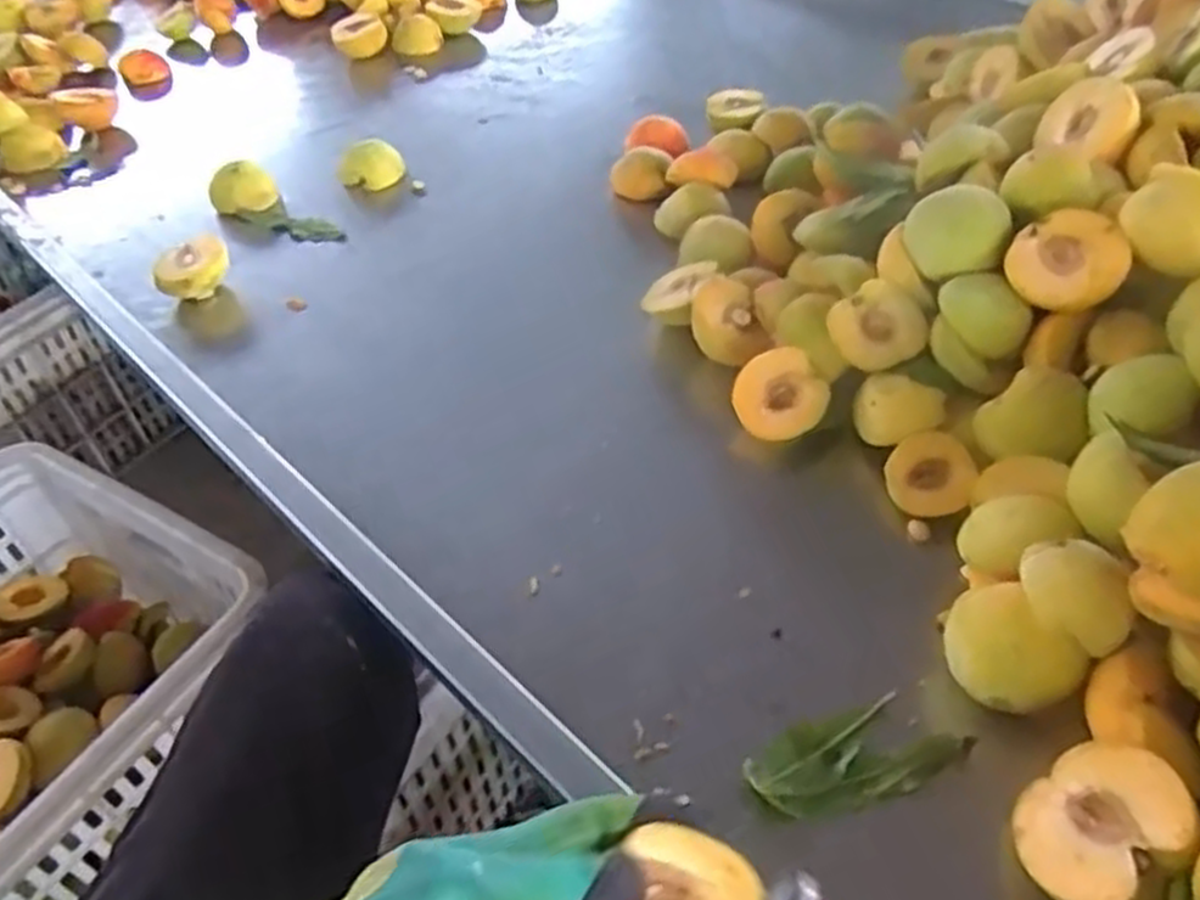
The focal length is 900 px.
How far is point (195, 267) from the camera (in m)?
0.741
